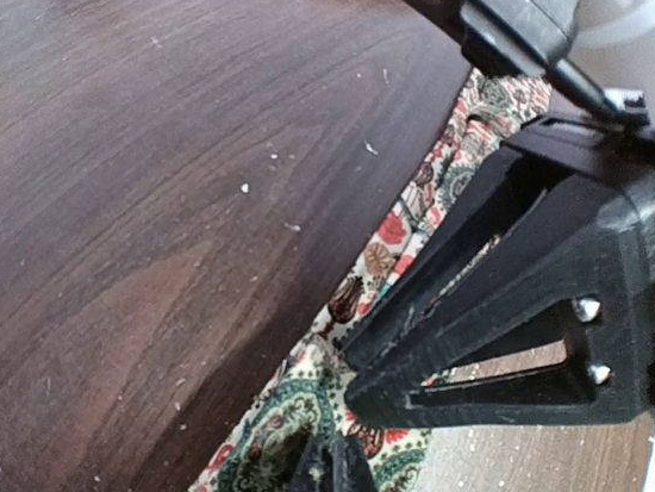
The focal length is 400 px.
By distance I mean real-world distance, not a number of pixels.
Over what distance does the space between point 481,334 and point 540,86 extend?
0.289m

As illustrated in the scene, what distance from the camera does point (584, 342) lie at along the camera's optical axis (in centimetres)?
7.4

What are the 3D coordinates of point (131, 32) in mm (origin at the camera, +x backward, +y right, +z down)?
(-174, -103, -112)

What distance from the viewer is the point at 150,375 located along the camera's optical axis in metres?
0.113

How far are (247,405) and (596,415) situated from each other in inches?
4.03

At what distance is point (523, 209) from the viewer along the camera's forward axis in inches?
4.09

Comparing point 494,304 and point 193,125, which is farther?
point 193,125

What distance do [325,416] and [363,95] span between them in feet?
0.537

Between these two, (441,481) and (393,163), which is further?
(393,163)

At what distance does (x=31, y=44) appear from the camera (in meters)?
0.150

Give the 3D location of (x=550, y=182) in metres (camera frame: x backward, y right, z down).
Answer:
(-0.094, 0.059, -0.017)

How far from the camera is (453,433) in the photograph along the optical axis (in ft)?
0.451

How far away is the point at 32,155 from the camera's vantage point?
0.129 metres

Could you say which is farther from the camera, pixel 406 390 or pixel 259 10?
pixel 259 10

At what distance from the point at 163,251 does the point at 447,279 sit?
0.094 m

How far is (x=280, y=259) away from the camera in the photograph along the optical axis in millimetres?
147

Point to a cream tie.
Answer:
(259, 443)

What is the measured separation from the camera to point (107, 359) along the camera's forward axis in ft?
0.363
